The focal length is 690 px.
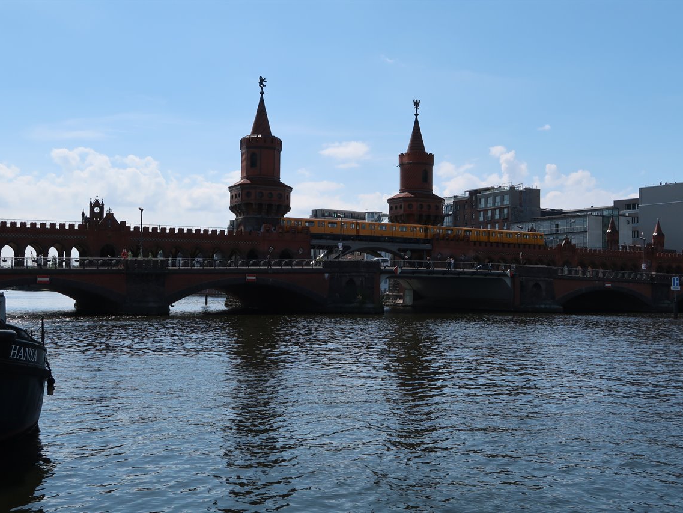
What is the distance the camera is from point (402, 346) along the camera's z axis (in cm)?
4626

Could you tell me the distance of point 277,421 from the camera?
23.8 metres

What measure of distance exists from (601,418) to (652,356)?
68.3 ft

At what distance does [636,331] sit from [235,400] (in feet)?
151

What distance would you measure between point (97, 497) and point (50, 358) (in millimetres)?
23403

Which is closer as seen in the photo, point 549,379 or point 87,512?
point 87,512

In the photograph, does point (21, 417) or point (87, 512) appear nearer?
point (87, 512)

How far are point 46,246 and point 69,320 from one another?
808 inches

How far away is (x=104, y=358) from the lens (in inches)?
1486

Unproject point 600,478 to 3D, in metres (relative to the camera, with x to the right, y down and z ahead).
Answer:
(6.90, 5.91, 18.23)

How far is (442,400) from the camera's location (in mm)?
27886

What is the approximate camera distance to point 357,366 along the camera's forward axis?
36402mm

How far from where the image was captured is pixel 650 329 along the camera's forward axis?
63.3 metres

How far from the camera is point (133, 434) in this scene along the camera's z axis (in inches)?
853

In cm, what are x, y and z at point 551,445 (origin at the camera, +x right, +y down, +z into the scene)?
(652, 587, 2122)

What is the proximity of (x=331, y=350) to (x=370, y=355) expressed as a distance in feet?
10.0

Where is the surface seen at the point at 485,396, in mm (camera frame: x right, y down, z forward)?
(6045, 5894, 28830)

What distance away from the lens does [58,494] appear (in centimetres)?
1641

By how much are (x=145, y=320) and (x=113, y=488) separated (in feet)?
151

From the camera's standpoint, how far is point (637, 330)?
62244 millimetres

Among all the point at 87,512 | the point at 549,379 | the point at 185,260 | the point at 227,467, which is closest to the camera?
the point at 87,512

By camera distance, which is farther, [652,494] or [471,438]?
[471,438]

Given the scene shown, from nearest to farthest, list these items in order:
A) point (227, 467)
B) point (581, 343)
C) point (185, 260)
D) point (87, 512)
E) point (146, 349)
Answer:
1. point (87, 512)
2. point (227, 467)
3. point (146, 349)
4. point (581, 343)
5. point (185, 260)
